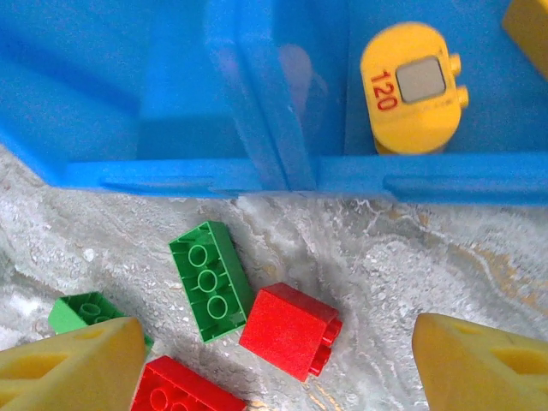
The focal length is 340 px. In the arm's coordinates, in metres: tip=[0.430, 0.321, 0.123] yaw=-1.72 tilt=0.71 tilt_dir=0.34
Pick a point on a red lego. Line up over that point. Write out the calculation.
Red lego: pixel (289, 330)
Spot straight below the gripper: (346, 296)
Error right in the picture ≈ -0.022 m
Error up in the picture ≈ -0.013 m
Picture right, in the arm's axes = (cos(yaw), sin(yaw)) = (cos(-1.72), sin(-1.72)) = (-0.149, -0.989)
Picture up, in the arm's axes = (-sin(yaw), cos(yaw)) = (0.989, -0.149)
Move = error right × picture right + error up × picture up = -0.022 × (-0.149, -0.989) + (-0.013) × (0.989, -0.149) = (-0.010, 0.024) m
Target = tip + move = (0.430, 0.321) + (-0.010, 0.024) = (0.420, 0.345) m
Length of the move = √((-0.010)² + 0.024²) = 0.026 m
Lined up already (within 0.02 m)? 0.026 ≥ 0.02, so no
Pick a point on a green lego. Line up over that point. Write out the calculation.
Green lego: pixel (210, 279)
Spot straight below the gripper: (346, 296)
Error right in the picture ≈ -0.077 m
Error up in the picture ≈ 0.011 m
Picture right, in the arm's axes = (cos(yaw), sin(yaw)) = (cos(-1.72), sin(-1.72)) = (-0.149, -0.989)
Picture up, in the arm's axes = (-sin(yaw), cos(yaw)) = (0.989, -0.149)
Move = error right × picture right + error up × picture up = -0.077 × (-0.149, -0.989) + 0.011 × (0.989, -0.149) = (0.022, 0.075) m
Target = tip + move = (0.430, 0.321) + (0.022, 0.075) = (0.452, 0.396) m
Length of the move = √(0.022² + 0.075²) = 0.078 m
Lined up already (within 0.02 m)? 0.078 ≥ 0.02, so no
